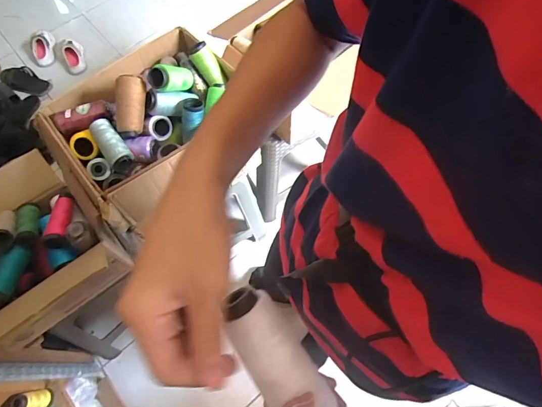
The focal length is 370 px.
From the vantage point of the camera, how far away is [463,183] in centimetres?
22.5

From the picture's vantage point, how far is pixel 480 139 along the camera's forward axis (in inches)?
8.07

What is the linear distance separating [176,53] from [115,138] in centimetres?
27.7

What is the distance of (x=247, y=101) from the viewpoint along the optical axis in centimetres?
28.2

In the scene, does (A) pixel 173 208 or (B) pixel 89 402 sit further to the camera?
(B) pixel 89 402

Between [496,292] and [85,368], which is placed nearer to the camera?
[496,292]

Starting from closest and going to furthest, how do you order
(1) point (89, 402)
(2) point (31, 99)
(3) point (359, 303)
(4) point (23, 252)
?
(3) point (359, 303) < (4) point (23, 252) < (1) point (89, 402) < (2) point (31, 99)

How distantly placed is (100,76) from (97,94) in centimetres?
4.1

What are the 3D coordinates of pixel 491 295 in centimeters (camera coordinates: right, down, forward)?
(13.4, 5.6, 23.8)

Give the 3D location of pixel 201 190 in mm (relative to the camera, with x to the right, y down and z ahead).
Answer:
(-42, -8, 218)

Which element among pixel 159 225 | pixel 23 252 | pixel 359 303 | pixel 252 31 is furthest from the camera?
pixel 252 31

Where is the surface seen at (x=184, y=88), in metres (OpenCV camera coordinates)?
(-0.182, -0.239, 0.755)

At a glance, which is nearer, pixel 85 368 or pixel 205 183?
pixel 205 183

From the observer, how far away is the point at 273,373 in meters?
0.266

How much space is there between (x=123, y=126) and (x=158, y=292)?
56.9 centimetres

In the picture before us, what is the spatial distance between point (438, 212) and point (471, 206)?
1.06 inches

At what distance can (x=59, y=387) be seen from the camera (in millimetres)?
908

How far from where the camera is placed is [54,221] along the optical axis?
2.245ft

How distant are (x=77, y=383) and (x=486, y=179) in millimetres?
1144

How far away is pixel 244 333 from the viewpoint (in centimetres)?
26.0

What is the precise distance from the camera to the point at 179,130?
30.84 inches

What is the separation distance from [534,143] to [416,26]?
91 millimetres

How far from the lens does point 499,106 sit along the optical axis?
0.191 m
